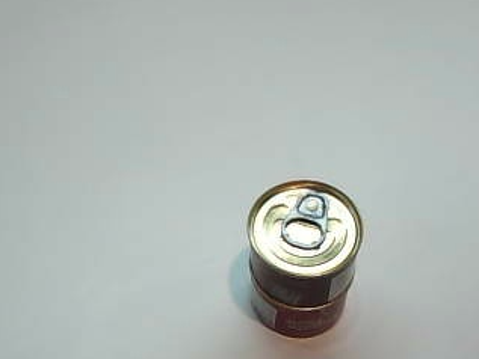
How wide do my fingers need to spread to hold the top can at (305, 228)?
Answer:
Maybe 5.3 cm.
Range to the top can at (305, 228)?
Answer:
Somewhere near 32.6 cm.
